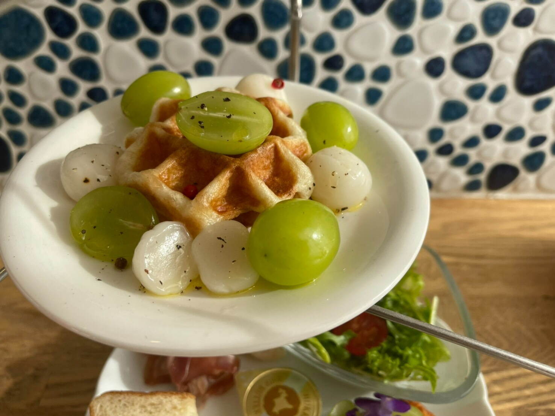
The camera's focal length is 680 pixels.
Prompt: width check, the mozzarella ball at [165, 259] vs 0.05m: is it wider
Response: no

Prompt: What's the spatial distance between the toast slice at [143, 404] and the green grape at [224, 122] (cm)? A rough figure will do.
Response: 13cm

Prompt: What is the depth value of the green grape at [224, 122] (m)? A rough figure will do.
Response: 0.21m

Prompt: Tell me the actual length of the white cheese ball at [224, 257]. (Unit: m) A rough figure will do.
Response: 0.02m

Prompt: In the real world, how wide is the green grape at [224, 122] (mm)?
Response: 19mm

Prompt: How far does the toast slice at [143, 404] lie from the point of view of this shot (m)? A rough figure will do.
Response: 0.28m

